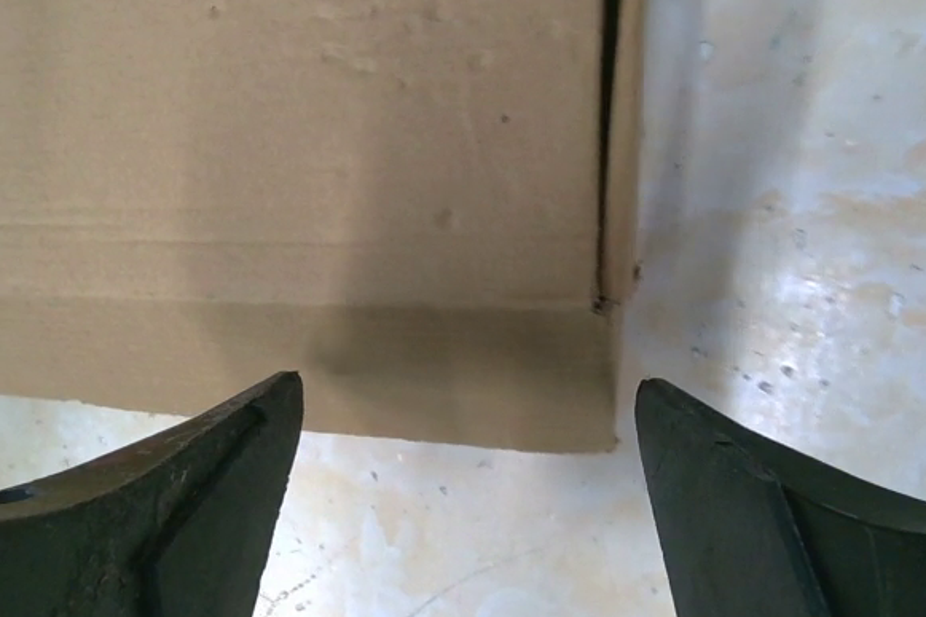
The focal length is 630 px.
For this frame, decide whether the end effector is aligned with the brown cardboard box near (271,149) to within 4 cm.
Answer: no
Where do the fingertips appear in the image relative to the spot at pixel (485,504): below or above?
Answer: above
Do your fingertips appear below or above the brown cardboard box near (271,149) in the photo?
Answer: below
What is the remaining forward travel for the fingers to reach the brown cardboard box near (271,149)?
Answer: approximately 3.8 cm
